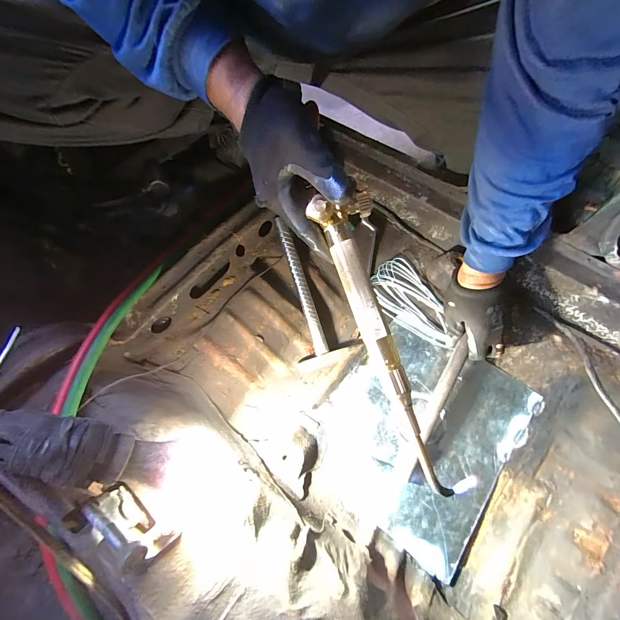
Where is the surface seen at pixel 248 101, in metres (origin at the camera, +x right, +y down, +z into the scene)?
(-0.054, -0.183, 0.265)

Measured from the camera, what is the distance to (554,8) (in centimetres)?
21.2

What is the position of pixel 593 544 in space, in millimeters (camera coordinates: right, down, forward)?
(371, 306, 394)

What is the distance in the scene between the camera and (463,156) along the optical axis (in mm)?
486

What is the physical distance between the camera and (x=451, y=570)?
415mm

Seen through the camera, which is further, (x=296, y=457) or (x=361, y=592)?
(x=296, y=457)

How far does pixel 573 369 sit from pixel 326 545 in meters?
0.47

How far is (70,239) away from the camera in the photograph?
62.9 centimetres

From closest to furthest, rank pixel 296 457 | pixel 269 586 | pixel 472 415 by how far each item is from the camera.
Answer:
pixel 269 586, pixel 296 457, pixel 472 415

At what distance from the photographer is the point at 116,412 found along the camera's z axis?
13.99 inches

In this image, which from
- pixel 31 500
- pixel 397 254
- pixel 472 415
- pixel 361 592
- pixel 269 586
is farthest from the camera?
pixel 397 254

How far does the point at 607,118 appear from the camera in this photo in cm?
26.3

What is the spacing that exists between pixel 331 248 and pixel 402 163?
35.4 cm

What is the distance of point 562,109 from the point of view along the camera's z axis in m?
0.27

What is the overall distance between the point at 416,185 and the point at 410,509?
0.53m

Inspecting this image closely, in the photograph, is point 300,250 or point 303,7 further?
point 300,250

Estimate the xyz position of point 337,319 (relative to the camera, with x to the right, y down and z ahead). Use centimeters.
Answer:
(5.1, 1.7, 56.7)

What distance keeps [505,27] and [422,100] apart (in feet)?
0.51

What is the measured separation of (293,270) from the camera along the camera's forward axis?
1.769 feet

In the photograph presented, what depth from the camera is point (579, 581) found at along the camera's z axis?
15.04 inches

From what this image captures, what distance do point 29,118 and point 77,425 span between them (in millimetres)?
300

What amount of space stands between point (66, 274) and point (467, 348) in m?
0.64

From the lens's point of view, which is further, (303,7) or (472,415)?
(472,415)
